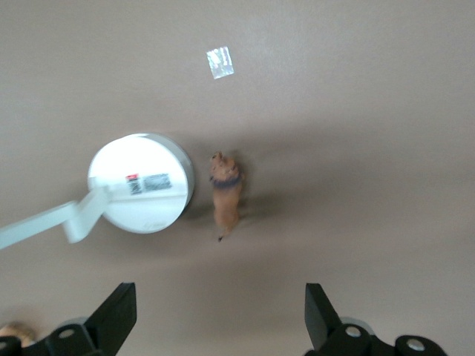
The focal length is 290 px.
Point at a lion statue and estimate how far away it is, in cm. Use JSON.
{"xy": [225, 195], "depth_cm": 30.5}
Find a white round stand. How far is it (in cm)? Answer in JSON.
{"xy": [140, 183], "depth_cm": 34.2}
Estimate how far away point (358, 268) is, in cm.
38.6
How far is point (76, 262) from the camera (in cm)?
41.2
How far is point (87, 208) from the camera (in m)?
0.28
